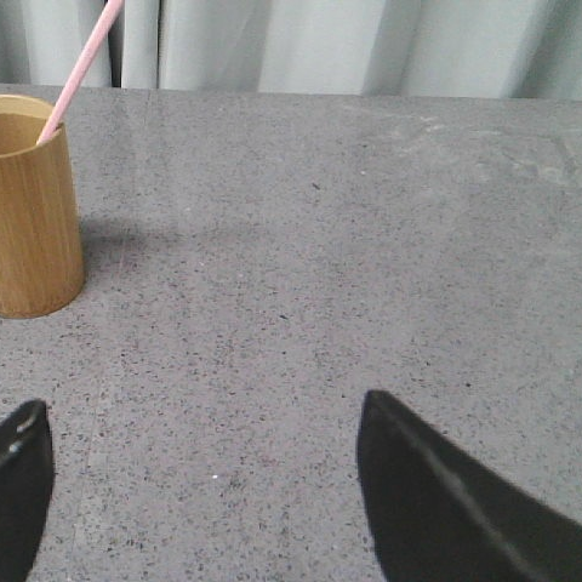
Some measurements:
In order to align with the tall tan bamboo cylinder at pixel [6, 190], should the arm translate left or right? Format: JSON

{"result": "left"}

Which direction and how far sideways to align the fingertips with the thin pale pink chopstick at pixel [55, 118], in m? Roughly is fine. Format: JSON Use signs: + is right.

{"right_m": -0.09}

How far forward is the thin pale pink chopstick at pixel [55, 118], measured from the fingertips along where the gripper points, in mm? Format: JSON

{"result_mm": 264}

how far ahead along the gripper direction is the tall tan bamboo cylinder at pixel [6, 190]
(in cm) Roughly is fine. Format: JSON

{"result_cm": 24}

